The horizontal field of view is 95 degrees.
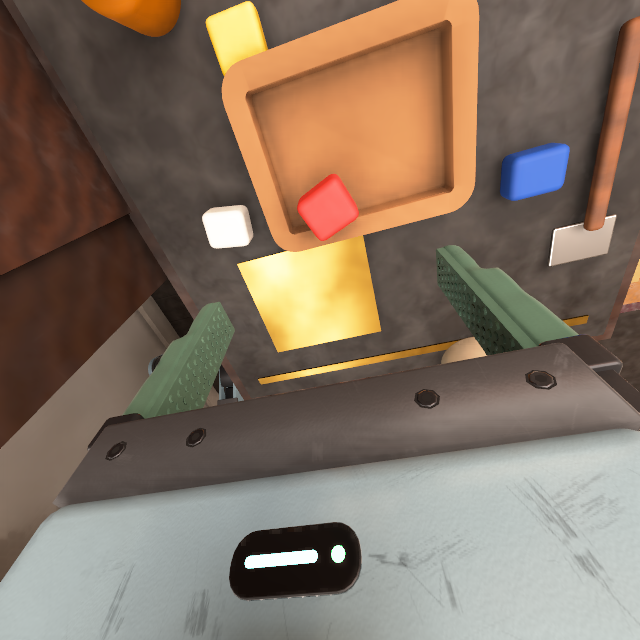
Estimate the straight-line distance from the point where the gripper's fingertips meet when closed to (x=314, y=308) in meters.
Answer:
0.304

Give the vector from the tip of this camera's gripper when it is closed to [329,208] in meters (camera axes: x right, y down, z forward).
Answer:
(0.007, -0.102, 0.153)

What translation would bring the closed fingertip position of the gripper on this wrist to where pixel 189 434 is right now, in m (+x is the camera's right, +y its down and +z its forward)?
(-0.033, 0.040, -0.085)

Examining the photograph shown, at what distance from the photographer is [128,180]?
36.1 cm

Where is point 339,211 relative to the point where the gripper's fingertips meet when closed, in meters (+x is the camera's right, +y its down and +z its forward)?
(0.017, -0.099, 0.154)

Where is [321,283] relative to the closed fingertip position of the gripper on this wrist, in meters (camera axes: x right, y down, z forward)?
(-0.001, -0.040, 0.279)

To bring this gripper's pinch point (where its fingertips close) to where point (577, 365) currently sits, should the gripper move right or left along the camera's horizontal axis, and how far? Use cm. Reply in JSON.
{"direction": "right", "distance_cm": 4.5}

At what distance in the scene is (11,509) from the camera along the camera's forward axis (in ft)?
2.433

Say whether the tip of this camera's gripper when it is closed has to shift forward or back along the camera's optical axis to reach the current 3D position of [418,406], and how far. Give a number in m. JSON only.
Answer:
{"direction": "back", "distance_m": 0.095}

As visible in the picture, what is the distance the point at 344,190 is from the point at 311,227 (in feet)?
0.166

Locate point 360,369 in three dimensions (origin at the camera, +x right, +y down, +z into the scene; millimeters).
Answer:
(74, 91, 537)

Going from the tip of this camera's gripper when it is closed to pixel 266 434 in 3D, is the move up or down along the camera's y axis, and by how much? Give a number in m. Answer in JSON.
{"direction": "down", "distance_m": 0.038}

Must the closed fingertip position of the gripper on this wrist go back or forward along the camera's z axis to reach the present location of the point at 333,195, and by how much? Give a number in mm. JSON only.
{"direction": "forward", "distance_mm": 145}

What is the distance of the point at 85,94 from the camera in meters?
0.313

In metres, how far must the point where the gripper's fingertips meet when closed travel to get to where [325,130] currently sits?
0.263

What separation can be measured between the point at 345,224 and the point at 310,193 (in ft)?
0.158

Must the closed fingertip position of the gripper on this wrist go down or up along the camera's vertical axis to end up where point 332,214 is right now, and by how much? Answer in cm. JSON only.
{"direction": "up", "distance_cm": 9.7}

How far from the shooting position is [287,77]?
277mm

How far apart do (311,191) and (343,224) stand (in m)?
0.048

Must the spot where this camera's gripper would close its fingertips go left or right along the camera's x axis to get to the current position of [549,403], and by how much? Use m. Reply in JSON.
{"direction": "right", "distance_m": 0.036}
